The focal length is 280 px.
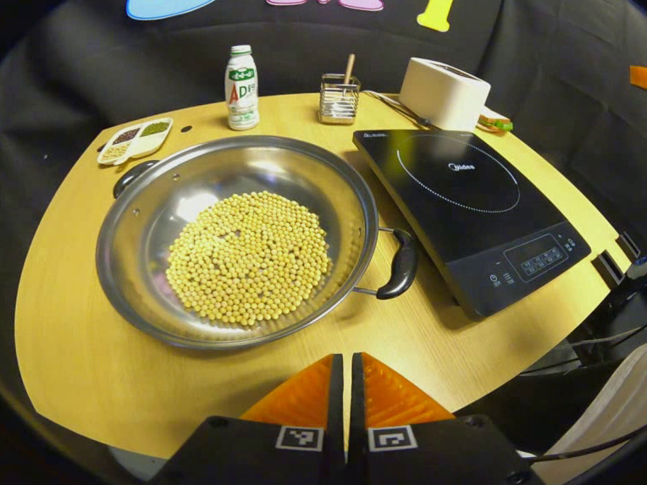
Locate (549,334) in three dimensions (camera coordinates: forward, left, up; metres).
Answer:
(0.225, -0.269, -0.132)

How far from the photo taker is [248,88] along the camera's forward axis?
1.380ft

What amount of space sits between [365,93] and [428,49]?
0.316 metres

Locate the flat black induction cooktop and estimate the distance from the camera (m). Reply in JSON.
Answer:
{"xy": [471, 211], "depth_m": 0.292}

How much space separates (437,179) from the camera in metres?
0.328

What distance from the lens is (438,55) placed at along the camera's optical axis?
2.104ft

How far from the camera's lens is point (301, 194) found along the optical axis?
331 mm

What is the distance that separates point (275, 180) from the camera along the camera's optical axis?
1.107 ft

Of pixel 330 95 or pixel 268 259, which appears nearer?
pixel 268 259

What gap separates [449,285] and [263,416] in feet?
0.714

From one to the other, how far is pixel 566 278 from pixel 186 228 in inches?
20.55

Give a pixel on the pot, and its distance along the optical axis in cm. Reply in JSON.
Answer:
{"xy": [141, 211], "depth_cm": 25.2}

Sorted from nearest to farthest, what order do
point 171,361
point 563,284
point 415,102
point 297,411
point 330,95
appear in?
point 297,411
point 171,361
point 563,284
point 330,95
point 415,102

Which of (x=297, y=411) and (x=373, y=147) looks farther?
(x=373, y=147)

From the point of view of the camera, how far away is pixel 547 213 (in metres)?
0.295

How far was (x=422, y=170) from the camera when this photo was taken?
1.116 ft

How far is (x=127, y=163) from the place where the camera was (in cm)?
41.0

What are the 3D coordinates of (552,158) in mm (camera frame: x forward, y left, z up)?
(848, -1036, 428)

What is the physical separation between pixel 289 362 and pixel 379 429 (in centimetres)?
16.5
